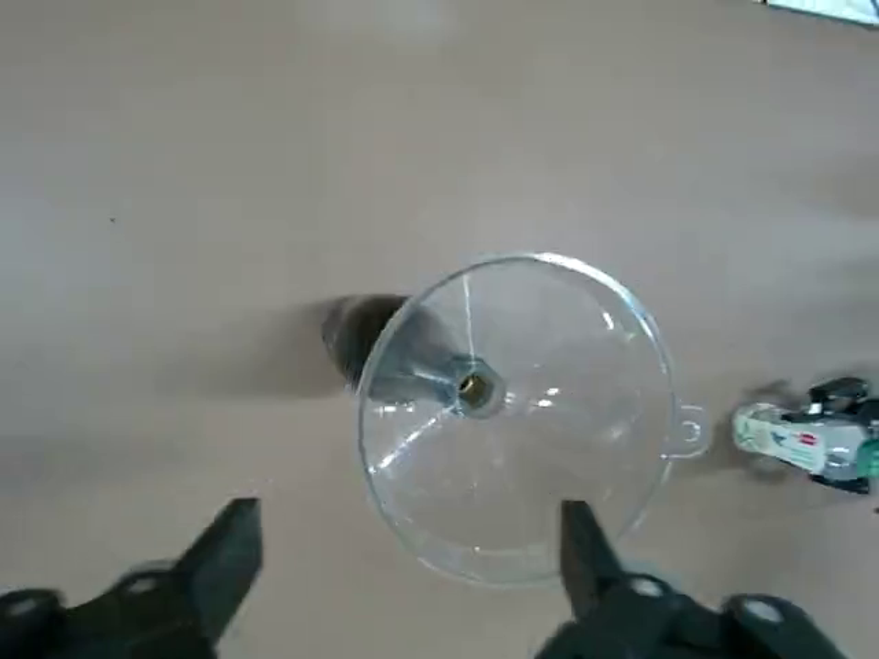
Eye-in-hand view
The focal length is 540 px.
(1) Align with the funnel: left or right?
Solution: Right
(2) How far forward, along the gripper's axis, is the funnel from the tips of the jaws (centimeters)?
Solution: Approximately 11.2 centimeters
